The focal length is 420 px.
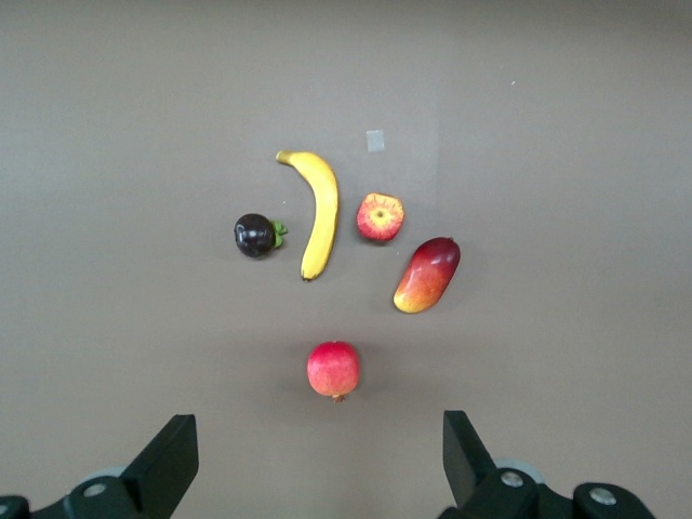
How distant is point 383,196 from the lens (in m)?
0.561

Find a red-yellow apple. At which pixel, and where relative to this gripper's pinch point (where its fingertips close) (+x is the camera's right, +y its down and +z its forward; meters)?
[380, 218], offset (0.051, -0.123, 0.397)

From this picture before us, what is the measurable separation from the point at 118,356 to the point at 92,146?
1.058 ft

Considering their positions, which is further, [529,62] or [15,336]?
[15,336]

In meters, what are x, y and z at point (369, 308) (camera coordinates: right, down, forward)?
(0.030, 0.067, 0.633)

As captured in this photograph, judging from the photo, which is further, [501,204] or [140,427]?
[140,427]

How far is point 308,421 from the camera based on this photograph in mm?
649

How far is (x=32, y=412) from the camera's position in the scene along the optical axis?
0.660m

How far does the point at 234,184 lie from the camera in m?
0.624

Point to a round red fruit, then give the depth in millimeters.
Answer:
[333, 369], 576 millimeters

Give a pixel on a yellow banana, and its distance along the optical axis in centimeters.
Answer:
[320, 211], 59.4 centimeters

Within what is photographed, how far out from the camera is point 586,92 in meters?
0.600

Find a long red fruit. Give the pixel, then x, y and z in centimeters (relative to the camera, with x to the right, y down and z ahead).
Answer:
(426, 276), at (10.5, 1.6, 57.2)

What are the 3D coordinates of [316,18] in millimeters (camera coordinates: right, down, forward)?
(-48, -355, 602)

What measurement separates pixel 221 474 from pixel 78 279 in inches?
14.84

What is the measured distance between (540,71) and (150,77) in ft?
1.866

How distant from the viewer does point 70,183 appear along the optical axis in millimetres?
630

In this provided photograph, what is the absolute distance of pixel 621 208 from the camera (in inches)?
24.05

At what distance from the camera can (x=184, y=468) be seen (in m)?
0.139

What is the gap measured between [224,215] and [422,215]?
11.63 inches
